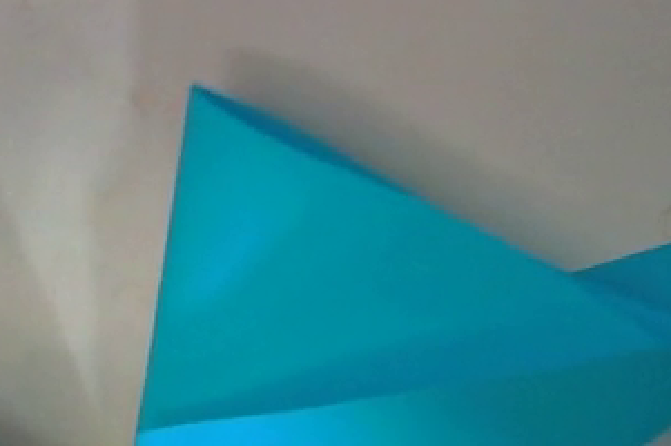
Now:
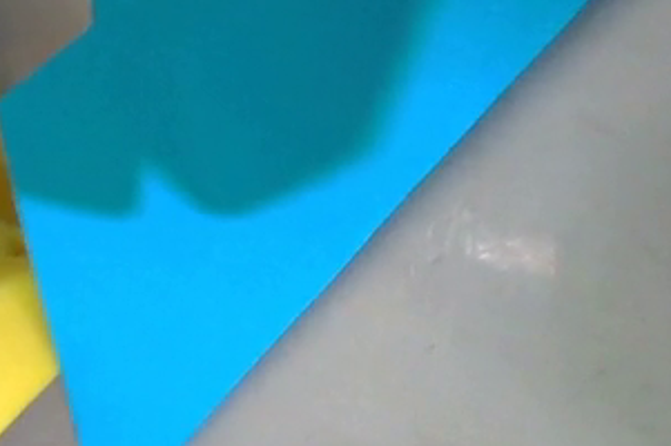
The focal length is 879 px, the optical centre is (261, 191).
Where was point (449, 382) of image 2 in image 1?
out of view
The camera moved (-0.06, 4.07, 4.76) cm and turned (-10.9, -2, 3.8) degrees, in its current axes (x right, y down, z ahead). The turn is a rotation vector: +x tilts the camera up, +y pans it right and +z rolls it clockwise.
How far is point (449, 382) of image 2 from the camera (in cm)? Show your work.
Same point in image 1: out of view, so can't triangulate
Depth by eye ≈ 11.4 cm
